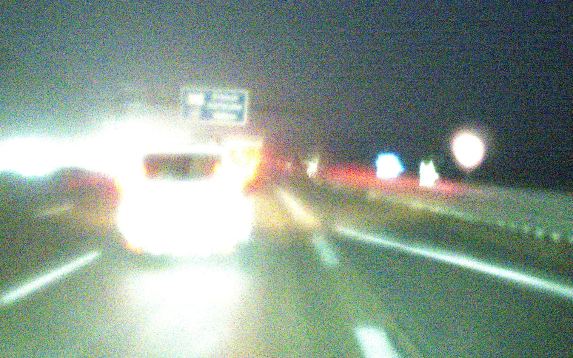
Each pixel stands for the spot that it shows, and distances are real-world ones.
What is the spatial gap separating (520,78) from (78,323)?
75.9 feet

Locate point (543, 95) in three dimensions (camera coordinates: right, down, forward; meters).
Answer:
(7.70, -2.36, 30.37)

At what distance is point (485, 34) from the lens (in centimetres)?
3052

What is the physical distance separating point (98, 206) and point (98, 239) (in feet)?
1.53

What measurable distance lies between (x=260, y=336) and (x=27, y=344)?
2.00 m

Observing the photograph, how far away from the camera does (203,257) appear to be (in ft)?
44.3

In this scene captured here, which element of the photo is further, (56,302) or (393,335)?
(56,302)

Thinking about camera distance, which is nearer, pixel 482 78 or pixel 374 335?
pixel 374 335

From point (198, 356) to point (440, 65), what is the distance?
942 inches

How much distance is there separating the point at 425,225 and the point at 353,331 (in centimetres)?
2195

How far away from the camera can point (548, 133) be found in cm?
3060

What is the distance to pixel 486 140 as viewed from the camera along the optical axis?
30760 millimetres

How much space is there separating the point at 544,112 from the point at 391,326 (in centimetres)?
2212

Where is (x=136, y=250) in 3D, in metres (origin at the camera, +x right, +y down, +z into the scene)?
(-1.94, 0.98, 13.41)

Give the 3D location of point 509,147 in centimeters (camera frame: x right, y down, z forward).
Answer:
(673, -83, 3056)

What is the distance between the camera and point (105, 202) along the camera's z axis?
13432 millimetres

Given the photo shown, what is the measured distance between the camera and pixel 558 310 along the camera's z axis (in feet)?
35.6

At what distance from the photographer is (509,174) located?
101 feet

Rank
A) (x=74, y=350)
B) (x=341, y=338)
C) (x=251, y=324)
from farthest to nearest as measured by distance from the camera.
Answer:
1. (x=251, y=324)
2. (x=341, y=338)
3. (x=74, y=350)

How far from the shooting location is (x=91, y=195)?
527 inches

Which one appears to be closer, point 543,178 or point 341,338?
point 341,338

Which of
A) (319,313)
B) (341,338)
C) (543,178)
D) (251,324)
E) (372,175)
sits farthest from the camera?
(372,175)

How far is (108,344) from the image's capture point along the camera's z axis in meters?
8.63
